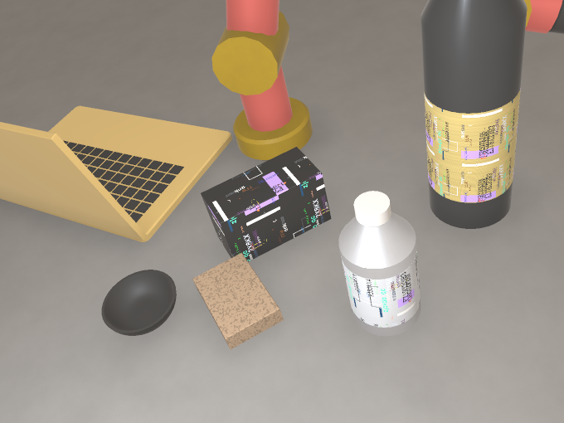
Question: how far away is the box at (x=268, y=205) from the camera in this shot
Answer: 64.8 cm

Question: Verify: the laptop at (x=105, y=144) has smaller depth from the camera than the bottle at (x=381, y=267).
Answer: no

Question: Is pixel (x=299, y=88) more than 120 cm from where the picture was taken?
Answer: no

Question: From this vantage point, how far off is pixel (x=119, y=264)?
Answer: 72.3 cm

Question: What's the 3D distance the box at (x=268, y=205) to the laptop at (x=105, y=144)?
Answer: 36.3 cm

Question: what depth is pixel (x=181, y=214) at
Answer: 76.6 cm

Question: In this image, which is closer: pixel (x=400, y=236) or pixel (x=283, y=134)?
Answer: pixel (x=400, y=236)

